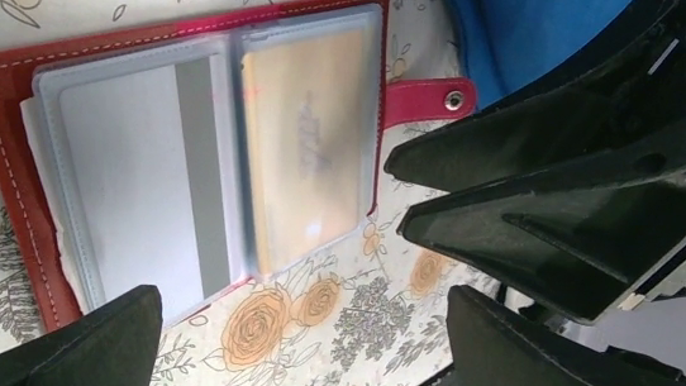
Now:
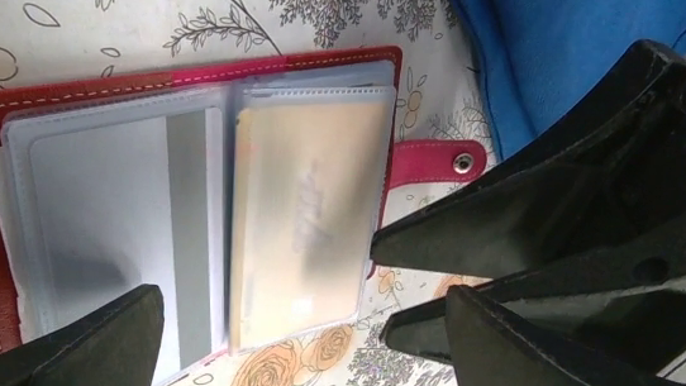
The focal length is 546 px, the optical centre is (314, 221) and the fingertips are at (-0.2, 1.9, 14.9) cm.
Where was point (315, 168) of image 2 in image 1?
[311, 99]
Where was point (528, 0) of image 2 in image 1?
out of view
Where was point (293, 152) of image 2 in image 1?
[290, 87]
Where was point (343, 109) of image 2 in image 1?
[334, 46]
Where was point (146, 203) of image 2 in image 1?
[163, 145]
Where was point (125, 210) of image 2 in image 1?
[145, 152]
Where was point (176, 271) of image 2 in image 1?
[194, 206]
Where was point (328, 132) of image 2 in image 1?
[321, 66]
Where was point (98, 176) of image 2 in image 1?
[119, 121]
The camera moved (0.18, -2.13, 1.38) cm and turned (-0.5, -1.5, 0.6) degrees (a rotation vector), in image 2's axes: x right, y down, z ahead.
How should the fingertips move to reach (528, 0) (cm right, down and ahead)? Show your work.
Same point in image 1: out of view, so can't triangulate
Depth ≈ 21.8 cm
Right of the camera = (x - centre x) · depth / focal length = (528 - 314) · 21.8 / 546 = 8.5 cm
Down from the camera = (y - centre y) · depth / focal length = (0 - 221) · 21.8 / 546 = -8.8 cm
From the fingertips = (right, down, depth) - fingertips = (8.5, -8.8, 21.8) - (-0.2, 1.9, 14.9) = (8.7, -10.7, 6.9) cm
If I closed now, would that point be between the fingertips? no
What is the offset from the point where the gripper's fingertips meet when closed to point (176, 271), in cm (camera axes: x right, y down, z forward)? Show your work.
Same point in image 1: (194, 206)
Lens distortion: small
Corrected for the turn = (194, 206) rotated by (0.5, 1.5, -0.6) degrees = (209, 203)
Shift in y = 203 - 271 = -68 px
Pixels from centre = 203 - 221 = -18 px
Depth = (focal length · move down - pixels from centre · move ahead) / shift = (546 · (-2.13) - (-18) · 1.38) / (-68) = (-1162.98 - (-24.84)) / (-68) = -1138.14 / (-68) = 16.7 cm
Right of the camera = (x - centre x) · depth / focal length = (176 - 314) · 16.7 / 546 = -4.2 cm
Down from the camera = (y - centre y) · depth / focal length = (271 - 221) · 16.7 / 546 = 1.5 cm
From the fingertips = (right, down, depth) - fingertips = (-4.2, 1.5, 16.7) - (-0.2, 1.9, 14.9) = (-4.0, -0.4, 1.8) cm
If I closed now, would that point be between the fingertips? maybe
